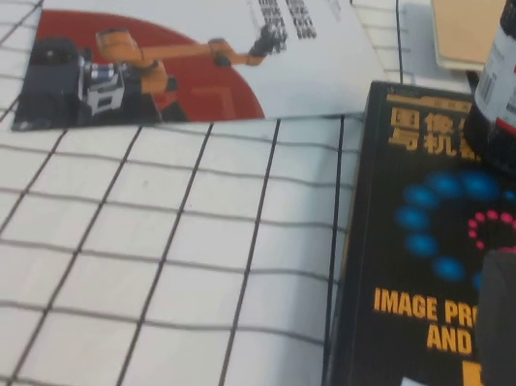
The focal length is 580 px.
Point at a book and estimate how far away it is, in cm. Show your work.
Location: (136, 56)
Edges: (29, 61), (371, 45)
Apparent span = √((371 − 29)² + (61 − 45)²) = 342 px
Actual span ≈ 28.8 cm
Distance = focal length × actual span / apparent span = 580 × 28.8 / 342 = 48.8 cm
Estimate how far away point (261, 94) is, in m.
0.463
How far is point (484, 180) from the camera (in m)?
0.356
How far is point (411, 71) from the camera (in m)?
0.510
